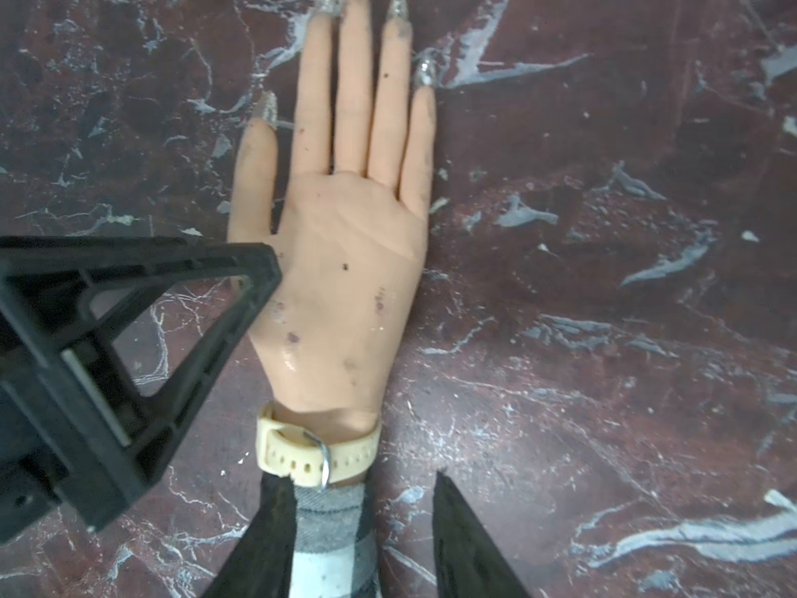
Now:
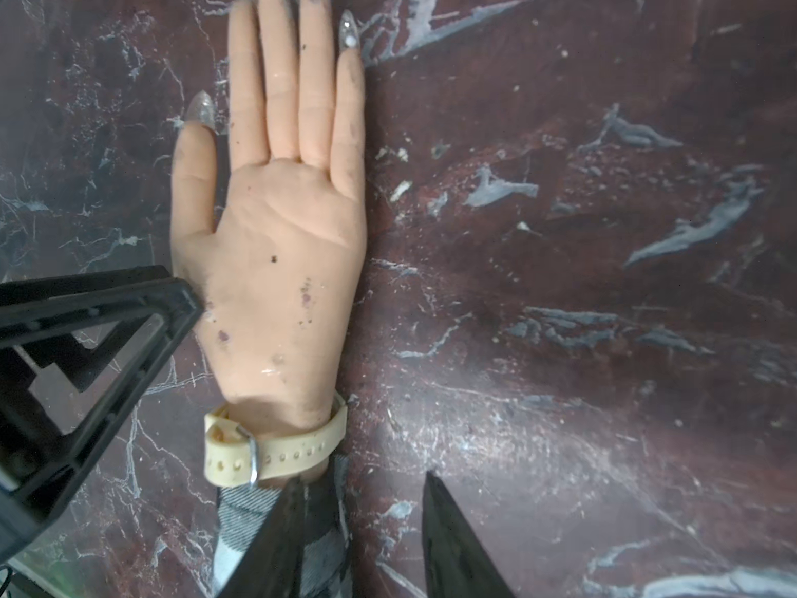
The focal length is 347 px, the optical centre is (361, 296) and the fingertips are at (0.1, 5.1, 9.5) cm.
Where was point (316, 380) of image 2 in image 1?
[379, 383]
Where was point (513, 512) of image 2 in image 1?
[516, 490]
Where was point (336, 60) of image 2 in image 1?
[411, 92]
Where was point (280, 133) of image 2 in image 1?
[353, 148]
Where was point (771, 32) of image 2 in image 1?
[727, 128]
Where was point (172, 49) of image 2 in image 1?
[203, 31]
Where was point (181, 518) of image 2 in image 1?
[156, 521]
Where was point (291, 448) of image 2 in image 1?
[354, 452]
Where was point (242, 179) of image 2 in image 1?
[309, 185]
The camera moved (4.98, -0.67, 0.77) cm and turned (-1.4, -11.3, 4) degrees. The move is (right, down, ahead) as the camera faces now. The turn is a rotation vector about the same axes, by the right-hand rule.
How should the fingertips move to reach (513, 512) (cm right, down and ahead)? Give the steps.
In image 1: (516, 490)
Lens distortion: small
Corrected for the turn = (516, 490) rotated by (1.4, 11.3, -4) degrees = (619, 487)
Shift in x = 619 - 513 = 106 px
Pixels from centre = 619 - 361 = 258 px
Depth = (focal length × move right - pixels from centre × move ahead) / shift = (347 × 4.98 - 258 × 0.77) / 106 = (1728.06 - 198.66) / 106 = 1529.4 / 106 = 14.4 cm
Right of the camera ≈ 6.3 cm
Down from the camera ≈ 8.4 cm
From the fingertips = (right, down, depth) - fingertips = (6.3, 8.4, 14.4) - (0.1, 5.1, 9.5) = (6.2, 3.3, 4.9) cm
If I closed now, would that point be between the fingertips? no
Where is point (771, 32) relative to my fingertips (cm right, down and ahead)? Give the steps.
In image 1: (727, 128)
Lens distortion: small
Corrected for the turn = (727, 128) rotated by (1.4, 11.3, -4) degrees = (902, 31)
Shift in x = 902 - 771 = 131 px
Pixels from centre = 902 - 361 = 541 px
Depth = (focal length × move right - pixels from centre × move ahead) / shift = (347 × 4.98 - 541 × 0.77) / 131 = (1728.06 - 416.57) / 131 = 1311.49 / 131 = 10.0 cm
Right of the camera ≈ 11.9 cm
Down from the camera ≈ -7.1 cm
From the fingertips = (right, down, depth) - fingertips = (11.9, -7.1, 10.0) - (0.1, 5.1, 9.5) = (11.8, -12.2, 0.5) cm
If I closed now, would that point be between the fingertips? no
